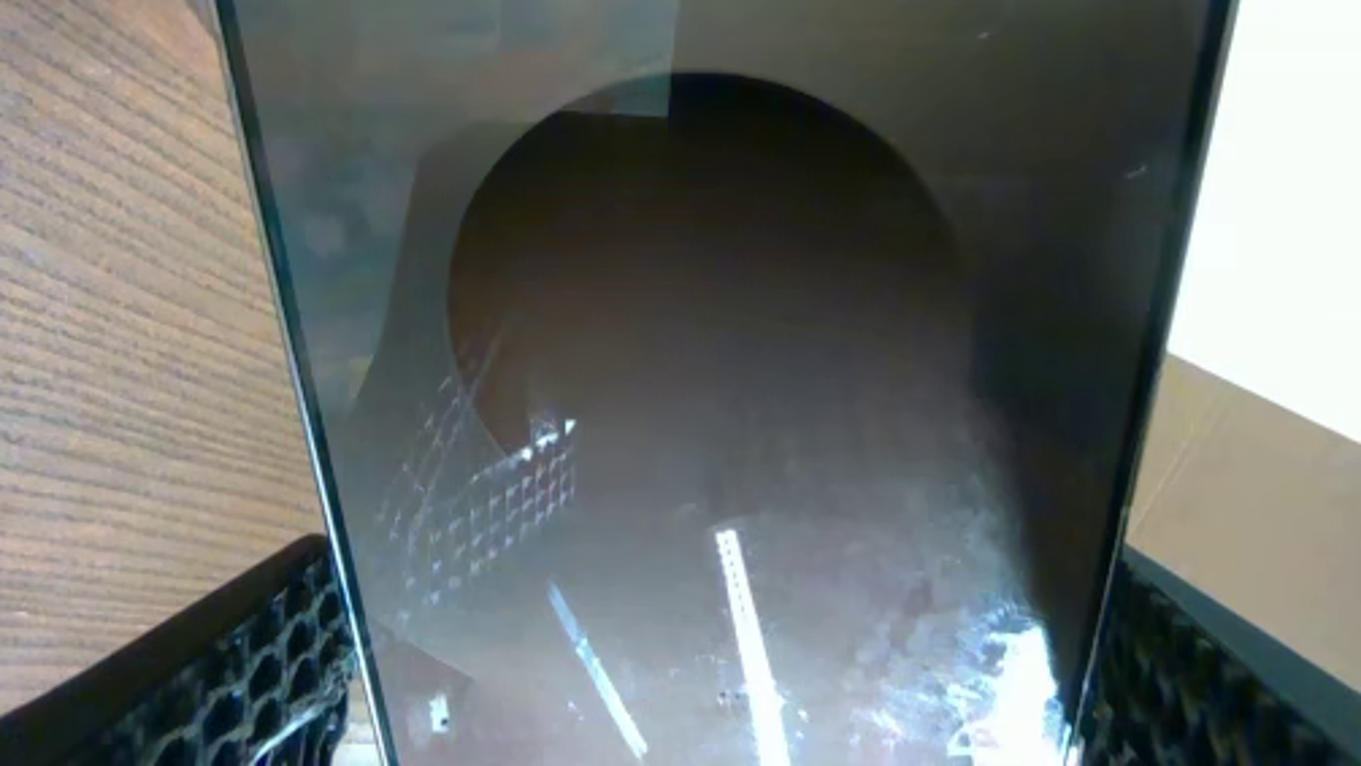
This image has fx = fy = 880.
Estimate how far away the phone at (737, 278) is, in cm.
7.3
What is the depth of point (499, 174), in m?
0.071
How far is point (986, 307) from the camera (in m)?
0.073
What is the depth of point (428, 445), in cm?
8.0
